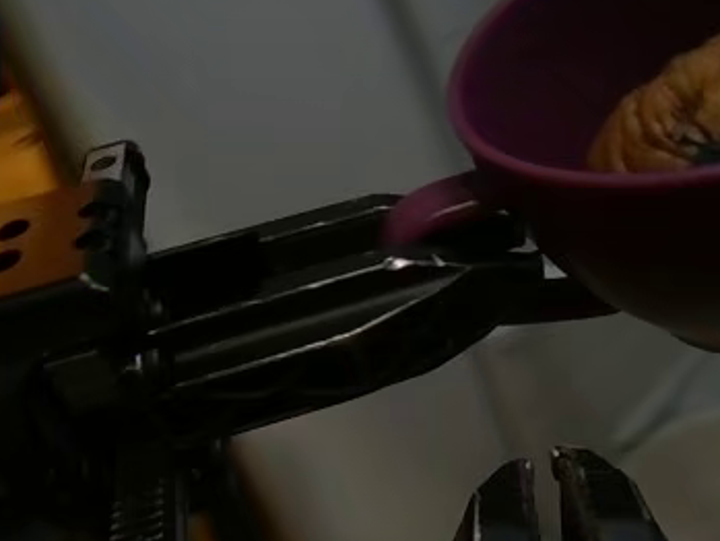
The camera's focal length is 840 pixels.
<question>Give the depth of the spot at [112, 215] relative to the camera. Give it in centimetres. Just the number.</question>
<answer>14.8</answer>
<question>Give the depth of the spot at [149, 312] relative to the camera. Give it in centimetres. Just the number.</question>
<answer>13.9</answer>
<question>Give the depth of the spot at [141, 182] relative to the camera. Give it in centimetres. Just the number.</question>
<answer>16.6</answer>
<question>Give the depth of the spot at [613, 511] relative to the camera. Give it in centimetres. Just the number.</question>
<answer>8.4</answer>
<question>Give the depth of the spot at [64, 230] relative to the camera. Give it in centimetres. Just the number.</question>
<answer>14.2</answer>
<question>Give the depth of the spot at [393, 364] relative to the camera. Give it in centimetres. Just the number.</question>
<answer>13.5</answer>
